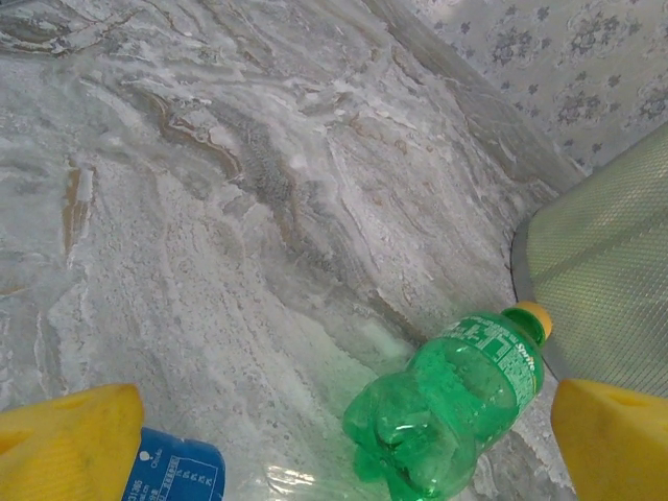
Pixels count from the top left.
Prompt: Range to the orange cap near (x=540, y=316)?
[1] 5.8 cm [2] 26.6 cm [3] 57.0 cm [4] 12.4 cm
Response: 2

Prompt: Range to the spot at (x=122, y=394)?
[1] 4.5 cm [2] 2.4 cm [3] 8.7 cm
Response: 3

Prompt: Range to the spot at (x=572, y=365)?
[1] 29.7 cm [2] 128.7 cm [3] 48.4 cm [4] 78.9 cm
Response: 1

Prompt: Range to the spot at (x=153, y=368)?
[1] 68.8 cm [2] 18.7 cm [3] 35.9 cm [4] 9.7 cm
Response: 2

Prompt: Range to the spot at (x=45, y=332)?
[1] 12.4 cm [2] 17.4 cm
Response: 2

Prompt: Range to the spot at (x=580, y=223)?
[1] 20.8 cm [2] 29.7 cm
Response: 2

